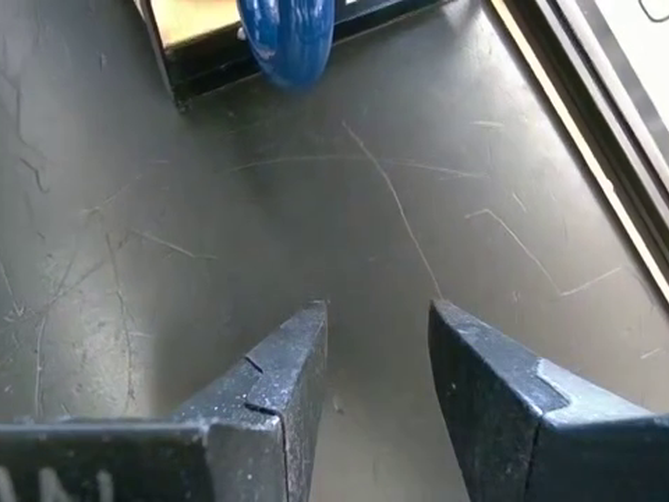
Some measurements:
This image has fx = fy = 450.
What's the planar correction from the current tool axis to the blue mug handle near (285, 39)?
Left: 1.2 inches; up: 2.7 inches.
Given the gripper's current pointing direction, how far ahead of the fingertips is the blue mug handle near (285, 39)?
About 2.4 inches.
